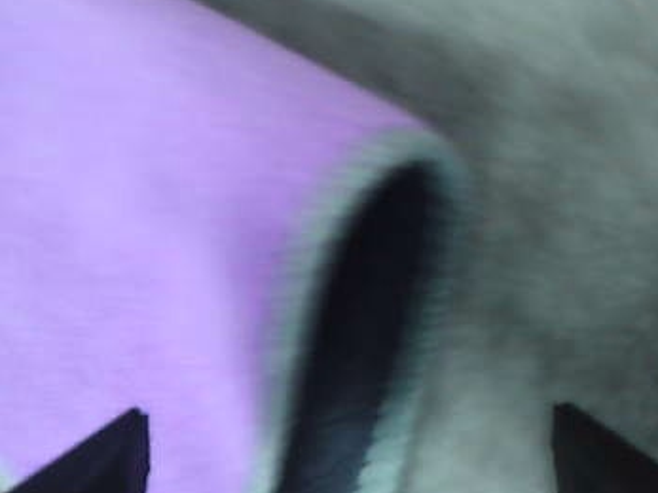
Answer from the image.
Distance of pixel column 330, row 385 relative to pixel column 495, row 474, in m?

About 0.030 m apart.

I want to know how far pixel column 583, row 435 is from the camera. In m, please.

Somewhere near 0.114 m.

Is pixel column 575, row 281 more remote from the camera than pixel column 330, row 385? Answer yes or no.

no

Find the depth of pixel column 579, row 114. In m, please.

0.120 m from the camera.

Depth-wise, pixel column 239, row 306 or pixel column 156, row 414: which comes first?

That's pixel column 239, row 306.

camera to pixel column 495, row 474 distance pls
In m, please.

It's 0.133 m away.

